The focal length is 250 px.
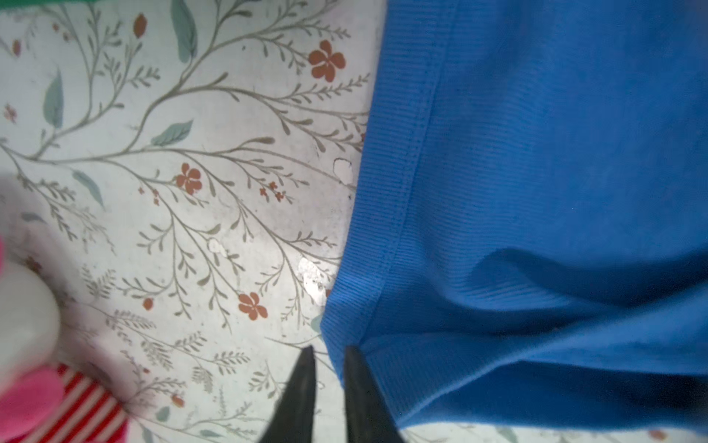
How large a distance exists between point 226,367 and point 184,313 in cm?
4.4

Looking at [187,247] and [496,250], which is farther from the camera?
[187,247]

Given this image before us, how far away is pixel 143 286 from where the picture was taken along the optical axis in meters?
0.164

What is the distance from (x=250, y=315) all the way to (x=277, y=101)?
114mm

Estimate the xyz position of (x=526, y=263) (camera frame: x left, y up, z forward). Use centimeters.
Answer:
(-8.2, -1.7, 10.4)

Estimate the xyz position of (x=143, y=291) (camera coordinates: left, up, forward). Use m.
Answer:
(0.127, -0.045, 0.166)

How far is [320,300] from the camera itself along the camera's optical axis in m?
0.136

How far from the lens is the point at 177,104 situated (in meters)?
0.123

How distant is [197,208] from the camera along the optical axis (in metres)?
0.138

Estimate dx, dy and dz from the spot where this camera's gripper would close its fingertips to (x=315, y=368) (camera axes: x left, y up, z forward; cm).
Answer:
(0.5, 0.5, -1.3)

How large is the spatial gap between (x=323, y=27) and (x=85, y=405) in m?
0.280

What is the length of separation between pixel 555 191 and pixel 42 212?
293 millimetres

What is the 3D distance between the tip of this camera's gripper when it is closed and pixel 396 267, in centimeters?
4.9

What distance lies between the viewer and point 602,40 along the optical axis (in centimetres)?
8.1

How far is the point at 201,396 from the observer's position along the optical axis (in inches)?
7.20

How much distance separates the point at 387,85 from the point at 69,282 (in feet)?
0.817

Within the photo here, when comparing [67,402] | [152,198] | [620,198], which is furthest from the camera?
[67,402]

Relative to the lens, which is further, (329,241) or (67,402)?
(67,402)

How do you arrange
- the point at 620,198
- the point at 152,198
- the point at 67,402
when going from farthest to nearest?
the point at 67,402, the point at 152,198, the point at 620,198

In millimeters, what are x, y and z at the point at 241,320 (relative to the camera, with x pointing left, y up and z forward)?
(57, -58, 153)

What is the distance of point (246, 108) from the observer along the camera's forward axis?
116 mm

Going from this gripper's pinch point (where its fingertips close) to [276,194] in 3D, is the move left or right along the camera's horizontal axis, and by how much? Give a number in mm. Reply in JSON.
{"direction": "left", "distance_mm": 28}

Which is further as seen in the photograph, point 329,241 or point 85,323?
point 85,323

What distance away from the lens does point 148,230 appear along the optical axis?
0.150 m

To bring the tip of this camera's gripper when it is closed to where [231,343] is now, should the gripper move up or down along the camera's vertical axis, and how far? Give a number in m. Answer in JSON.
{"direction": "down", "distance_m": 0.024}

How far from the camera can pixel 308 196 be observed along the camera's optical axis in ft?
0.398

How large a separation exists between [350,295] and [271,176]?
6.8cm
